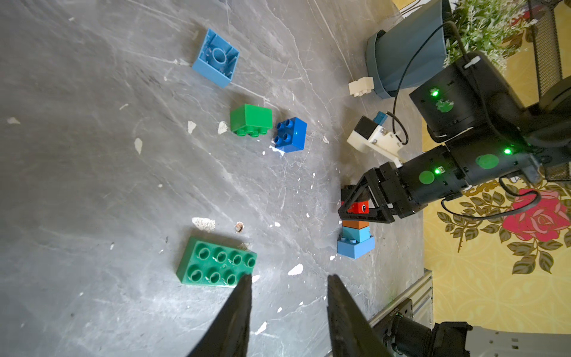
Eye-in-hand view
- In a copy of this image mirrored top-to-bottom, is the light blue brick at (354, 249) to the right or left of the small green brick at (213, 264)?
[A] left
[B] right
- [B]
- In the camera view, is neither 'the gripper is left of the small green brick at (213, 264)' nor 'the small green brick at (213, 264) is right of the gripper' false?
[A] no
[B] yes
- [A]
